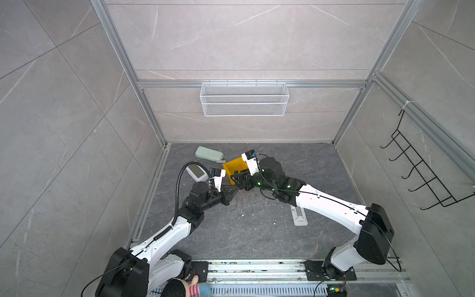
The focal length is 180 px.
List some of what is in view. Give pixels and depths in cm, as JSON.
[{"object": "pale green pouch", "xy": [210, 154], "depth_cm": 113.1}]
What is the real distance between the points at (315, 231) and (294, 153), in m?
0.50
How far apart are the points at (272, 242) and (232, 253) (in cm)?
18.6
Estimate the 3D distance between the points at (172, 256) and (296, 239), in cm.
54.0
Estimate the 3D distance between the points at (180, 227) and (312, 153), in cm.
93.7
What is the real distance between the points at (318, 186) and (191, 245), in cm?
73.6
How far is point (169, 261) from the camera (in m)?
0.60
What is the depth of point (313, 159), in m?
1.15
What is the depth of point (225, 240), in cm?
83.3
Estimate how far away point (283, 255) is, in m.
0.80
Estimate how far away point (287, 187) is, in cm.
57.9
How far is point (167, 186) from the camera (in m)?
1.02
